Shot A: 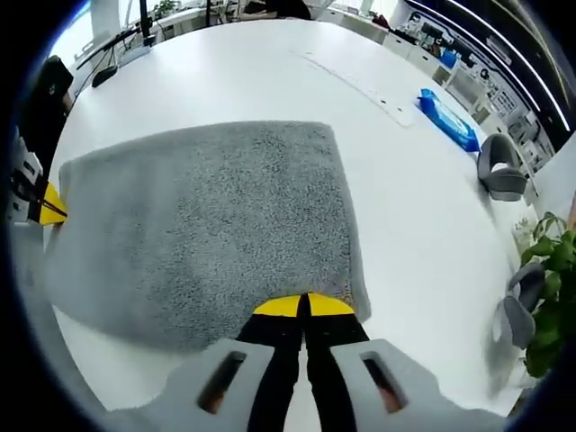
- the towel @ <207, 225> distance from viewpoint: 12.2 cm
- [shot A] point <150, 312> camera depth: 8.8 cm
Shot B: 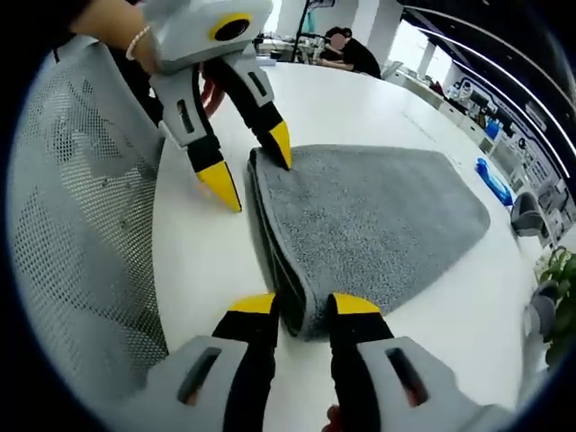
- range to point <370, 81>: 67.5 cm
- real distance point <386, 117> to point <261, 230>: 40.2 cm
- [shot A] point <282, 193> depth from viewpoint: 14.0 cm
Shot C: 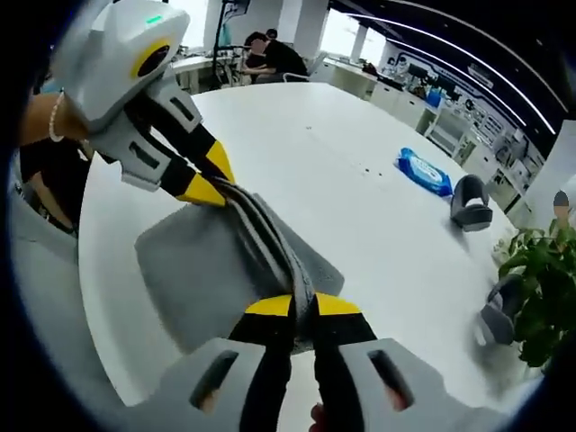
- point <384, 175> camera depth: 39.4 cm
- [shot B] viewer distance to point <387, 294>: 12.2 cm
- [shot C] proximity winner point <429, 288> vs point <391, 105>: point <429, 288>
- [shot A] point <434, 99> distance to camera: 28.1 cm
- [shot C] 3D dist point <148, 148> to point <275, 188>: 22.0 cm
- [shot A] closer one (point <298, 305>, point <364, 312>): point <298, 305>
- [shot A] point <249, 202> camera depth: 13.3 cm
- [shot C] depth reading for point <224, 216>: 16.7 cm
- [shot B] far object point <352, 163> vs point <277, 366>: point <352, 163>
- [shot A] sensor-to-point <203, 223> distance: 12.2 cm
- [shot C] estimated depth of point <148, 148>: 9.8 cm
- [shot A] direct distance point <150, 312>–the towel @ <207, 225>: 7.9 cm
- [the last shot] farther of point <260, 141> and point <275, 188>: point <260, 141>
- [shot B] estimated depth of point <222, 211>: 15.6 cm
